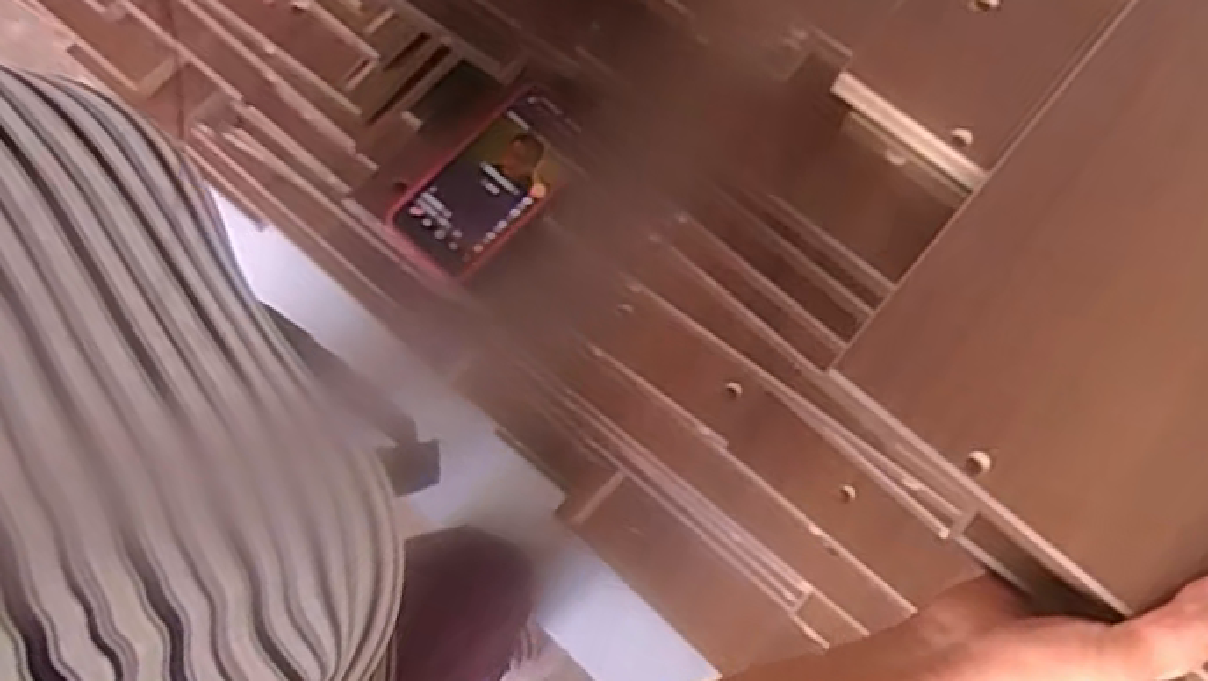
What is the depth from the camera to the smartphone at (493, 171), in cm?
75.0
